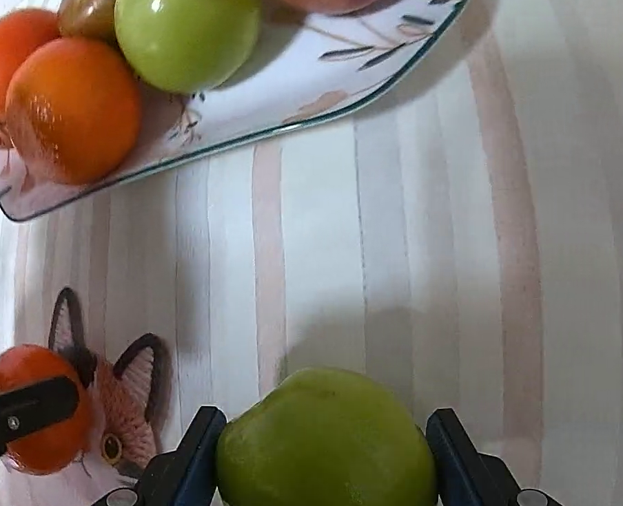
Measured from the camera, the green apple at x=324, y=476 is 78 mm away.
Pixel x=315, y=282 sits 144 mm from the camera.
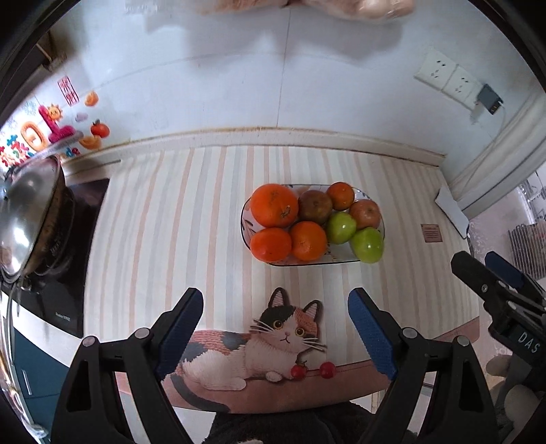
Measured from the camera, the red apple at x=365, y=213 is 334 mm away.
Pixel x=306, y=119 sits 409 mm from the camera.
